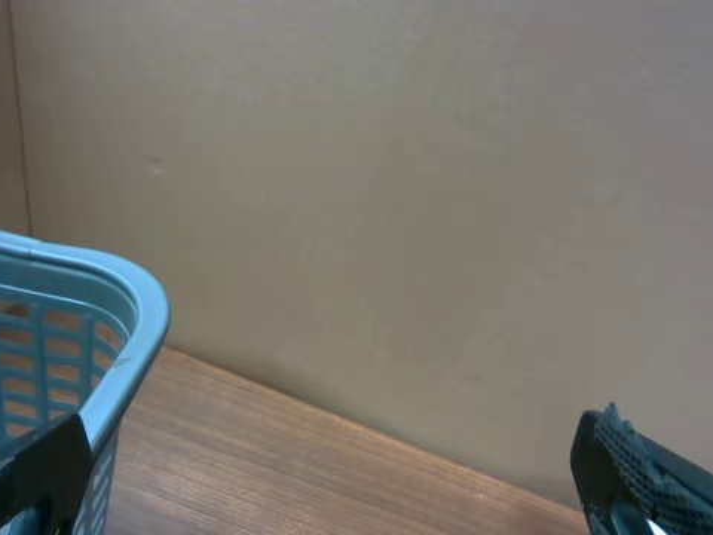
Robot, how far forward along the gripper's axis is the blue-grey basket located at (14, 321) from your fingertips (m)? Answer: 0.206 m
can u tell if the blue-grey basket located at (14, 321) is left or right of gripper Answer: left
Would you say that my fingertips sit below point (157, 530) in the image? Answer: no
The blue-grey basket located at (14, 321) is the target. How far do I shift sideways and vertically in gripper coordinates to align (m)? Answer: left 0.218 m, down 0.104 m
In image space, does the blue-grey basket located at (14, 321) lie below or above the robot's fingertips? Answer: above
